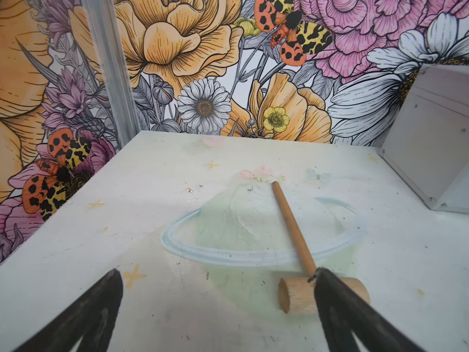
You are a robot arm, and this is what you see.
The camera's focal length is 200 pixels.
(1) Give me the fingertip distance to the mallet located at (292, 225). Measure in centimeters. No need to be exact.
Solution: 18
